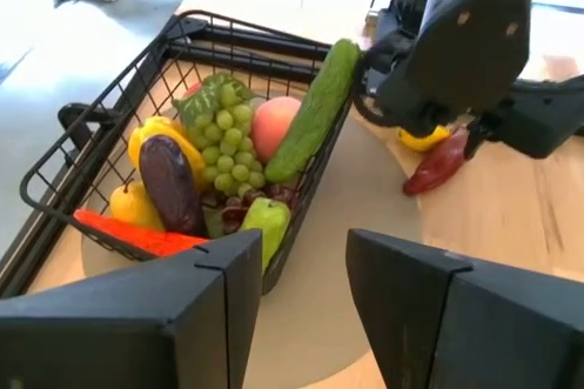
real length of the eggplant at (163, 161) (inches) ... 3.6
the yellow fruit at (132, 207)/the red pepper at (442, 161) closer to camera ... yellow fruit
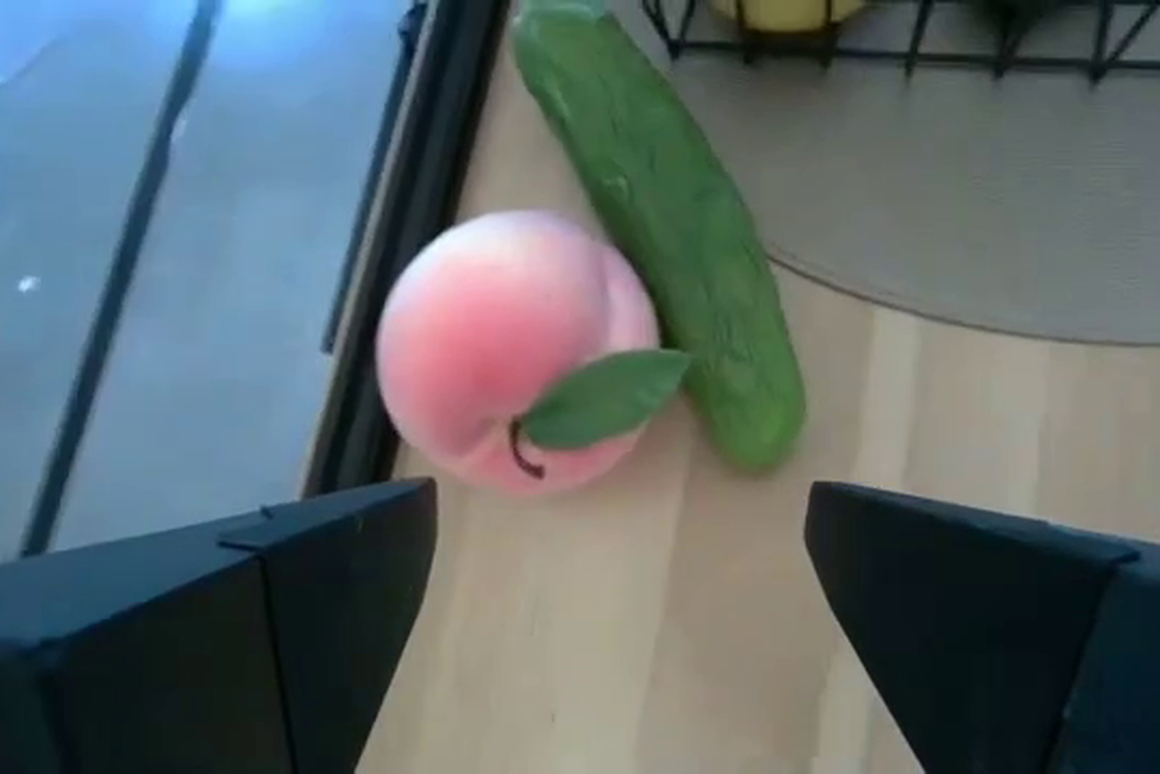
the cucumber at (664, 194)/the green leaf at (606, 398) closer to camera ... green leaf
